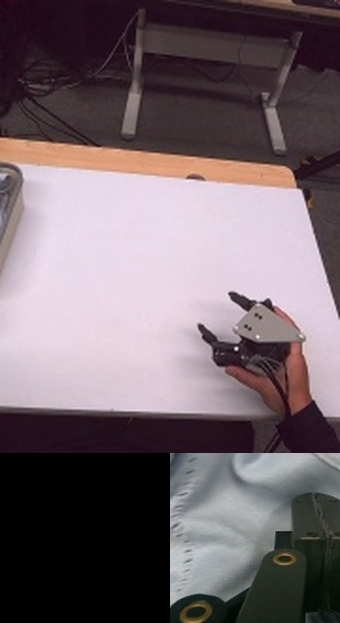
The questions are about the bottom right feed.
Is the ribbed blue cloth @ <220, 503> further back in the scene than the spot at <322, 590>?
Yep
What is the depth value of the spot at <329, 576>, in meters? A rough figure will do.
0.08 m
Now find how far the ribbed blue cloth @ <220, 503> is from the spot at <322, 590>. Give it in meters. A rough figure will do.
0.06 m
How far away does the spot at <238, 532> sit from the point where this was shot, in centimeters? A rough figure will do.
12 cm
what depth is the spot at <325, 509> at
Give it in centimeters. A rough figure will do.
10 cm
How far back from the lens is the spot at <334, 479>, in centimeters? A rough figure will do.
11 cm
